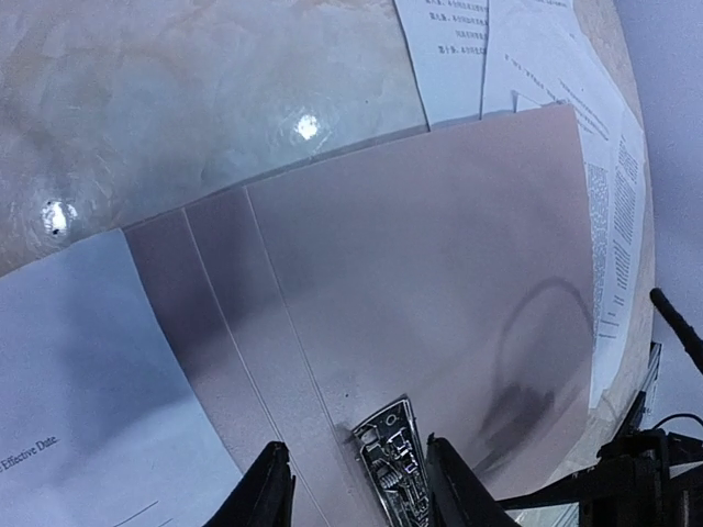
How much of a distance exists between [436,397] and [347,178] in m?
0.109

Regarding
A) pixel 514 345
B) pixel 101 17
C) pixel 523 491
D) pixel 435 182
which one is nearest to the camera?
pixel 101 17

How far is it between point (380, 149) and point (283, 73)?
47 millimetres

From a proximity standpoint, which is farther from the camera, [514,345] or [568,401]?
[568,401]

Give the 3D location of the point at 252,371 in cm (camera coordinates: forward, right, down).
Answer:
(12.2, -3.3, 3.5)

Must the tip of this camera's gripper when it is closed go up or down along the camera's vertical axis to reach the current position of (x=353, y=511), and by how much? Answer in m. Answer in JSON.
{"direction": "down", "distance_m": 0.061}

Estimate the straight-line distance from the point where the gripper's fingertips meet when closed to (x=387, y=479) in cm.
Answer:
8.0

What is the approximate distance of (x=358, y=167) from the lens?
0.139 meters

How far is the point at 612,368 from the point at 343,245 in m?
0.361

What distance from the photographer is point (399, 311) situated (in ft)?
0.508

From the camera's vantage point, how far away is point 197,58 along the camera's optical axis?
0.103m

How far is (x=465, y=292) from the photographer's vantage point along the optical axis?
0.178m

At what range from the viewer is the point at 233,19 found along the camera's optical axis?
0.108 metres

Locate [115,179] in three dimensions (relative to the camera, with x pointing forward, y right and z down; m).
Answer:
(0.095, -0.068, -0.024)

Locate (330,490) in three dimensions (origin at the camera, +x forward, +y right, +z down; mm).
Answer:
(143, -9, 94)

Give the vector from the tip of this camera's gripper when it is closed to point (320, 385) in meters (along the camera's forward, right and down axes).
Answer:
(0.042, -0.013, -0.006)

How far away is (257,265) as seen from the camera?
12.1 centimetres

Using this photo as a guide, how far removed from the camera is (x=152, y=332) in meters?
0.103

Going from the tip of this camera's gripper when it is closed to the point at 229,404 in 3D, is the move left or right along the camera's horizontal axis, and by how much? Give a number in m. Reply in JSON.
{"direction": "left", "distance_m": 0.042}

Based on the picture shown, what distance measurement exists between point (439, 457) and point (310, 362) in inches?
2.52

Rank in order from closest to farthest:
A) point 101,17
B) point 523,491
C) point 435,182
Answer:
point 101,17
point 435,182
point 523,491

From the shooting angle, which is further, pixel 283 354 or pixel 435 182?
pixel 435 182

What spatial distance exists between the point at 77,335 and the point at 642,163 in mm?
511

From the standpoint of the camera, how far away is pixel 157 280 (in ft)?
0.341

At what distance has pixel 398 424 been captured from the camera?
161mm

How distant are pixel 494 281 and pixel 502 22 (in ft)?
0.501

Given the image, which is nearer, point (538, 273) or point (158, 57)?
point (158, 57)
